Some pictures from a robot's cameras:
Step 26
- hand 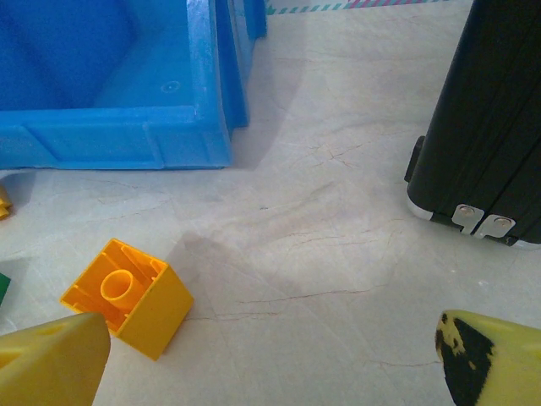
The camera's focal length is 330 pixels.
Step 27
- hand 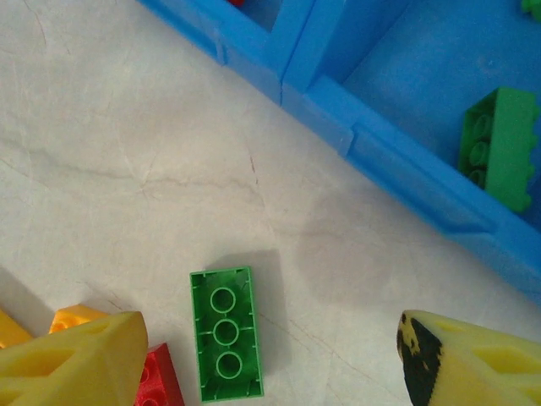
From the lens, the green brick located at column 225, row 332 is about 17.1 cm away.
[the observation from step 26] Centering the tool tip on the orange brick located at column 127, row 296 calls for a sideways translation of 5.6 cm to the left.
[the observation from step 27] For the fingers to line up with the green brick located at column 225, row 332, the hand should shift 2.3 cm to the left.
